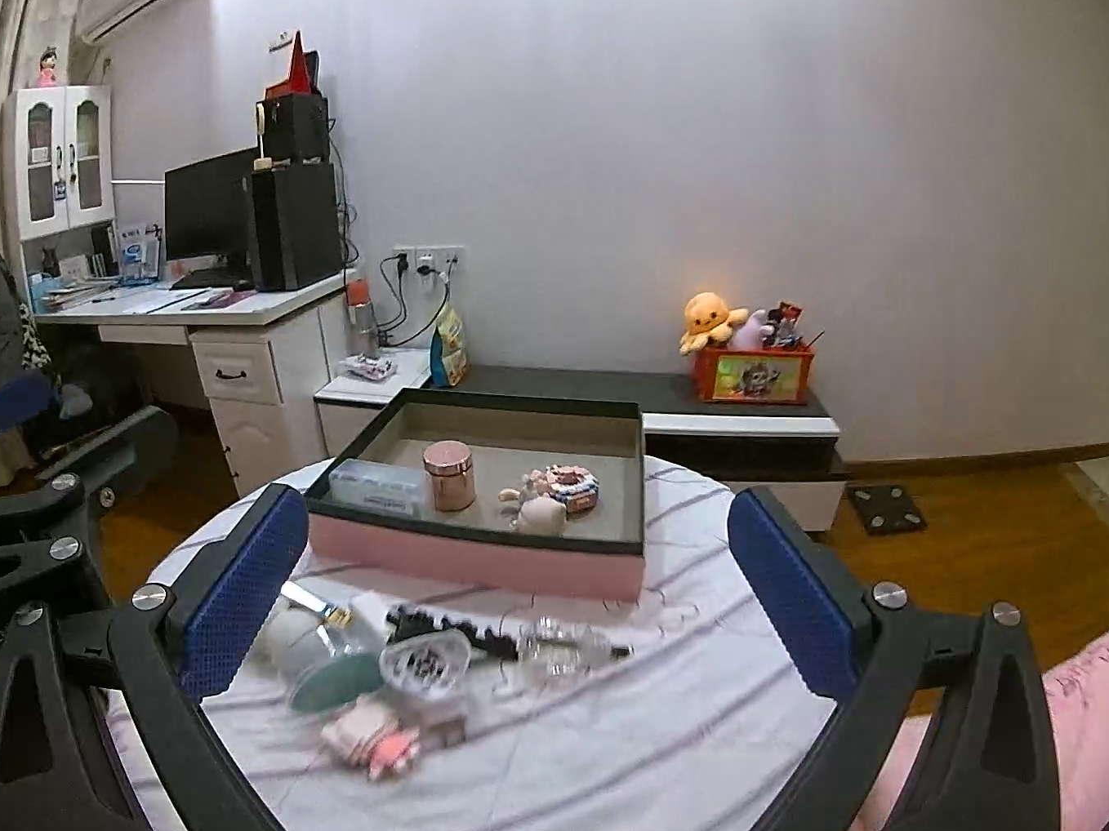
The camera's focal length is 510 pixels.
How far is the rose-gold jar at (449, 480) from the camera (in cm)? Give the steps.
True span ≈ 6.4 cm
Endpoints: (445, 441), (453, 511)
Apparent span = sqrt((453 - 445)^2 + (511 - 441)^2) = 70 px
Depth = focal length * true span / apparent span = 510 * 6.4 / 70 = 46.6 cm
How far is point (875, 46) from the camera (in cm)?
104.2
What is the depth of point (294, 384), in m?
1.262
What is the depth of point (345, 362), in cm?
147.8
